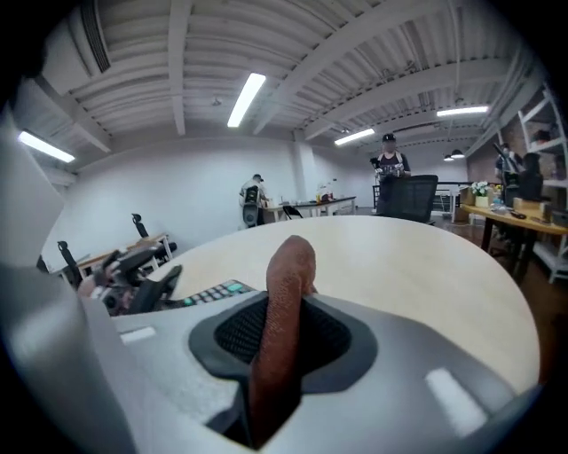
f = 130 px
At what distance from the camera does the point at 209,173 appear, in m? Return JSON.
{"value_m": 2.73}

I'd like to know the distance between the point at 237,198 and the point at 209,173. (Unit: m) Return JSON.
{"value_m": 0.89}

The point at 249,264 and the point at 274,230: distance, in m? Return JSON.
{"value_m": 0.32}

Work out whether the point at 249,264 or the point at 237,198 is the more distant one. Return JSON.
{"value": "point at 237,198"}

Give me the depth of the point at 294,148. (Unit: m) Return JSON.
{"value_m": 3.84}

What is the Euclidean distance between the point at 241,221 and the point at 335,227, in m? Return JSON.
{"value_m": 2.98}

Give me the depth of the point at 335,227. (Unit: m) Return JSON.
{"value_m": 0.58}

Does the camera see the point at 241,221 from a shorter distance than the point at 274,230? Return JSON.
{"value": false}

